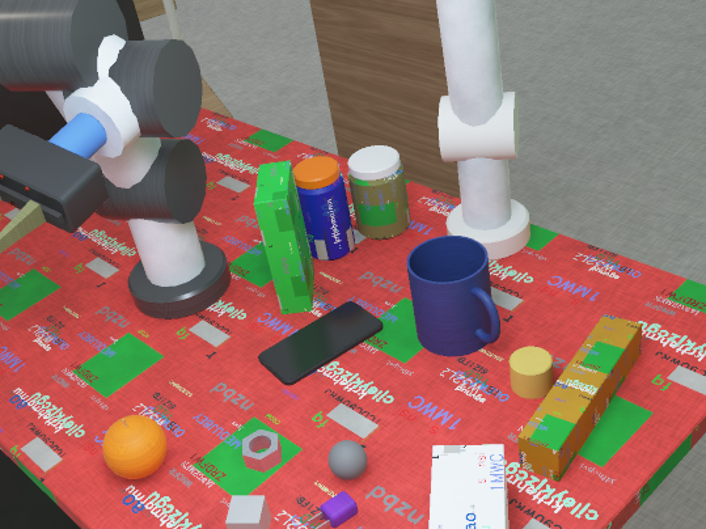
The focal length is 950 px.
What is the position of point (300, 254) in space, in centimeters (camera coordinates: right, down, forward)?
(-6.4, -1.2, 115.9)

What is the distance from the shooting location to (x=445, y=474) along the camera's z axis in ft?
2.845

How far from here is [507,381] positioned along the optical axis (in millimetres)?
1053

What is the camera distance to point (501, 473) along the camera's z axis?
86.0 cm

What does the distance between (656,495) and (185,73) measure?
1357 millimetres

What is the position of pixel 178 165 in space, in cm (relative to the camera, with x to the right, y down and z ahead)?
(-21.0, -12.0, 114.3)

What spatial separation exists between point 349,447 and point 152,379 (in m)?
0.307

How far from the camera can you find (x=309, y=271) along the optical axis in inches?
48.11

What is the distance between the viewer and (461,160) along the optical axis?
117.4cm

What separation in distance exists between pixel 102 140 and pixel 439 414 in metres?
0.458

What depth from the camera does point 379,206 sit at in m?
1.264

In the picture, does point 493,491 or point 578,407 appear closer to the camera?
point 493,491

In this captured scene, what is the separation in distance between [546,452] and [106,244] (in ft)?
2.511

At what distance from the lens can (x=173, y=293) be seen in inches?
47.94

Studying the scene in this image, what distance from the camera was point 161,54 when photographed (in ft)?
3.192

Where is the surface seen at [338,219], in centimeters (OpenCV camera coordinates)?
(-1.9, -5.9, 124.5)

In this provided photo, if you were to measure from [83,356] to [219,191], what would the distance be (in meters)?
0.387

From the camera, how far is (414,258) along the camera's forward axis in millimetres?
1096

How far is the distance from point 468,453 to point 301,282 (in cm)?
36.9
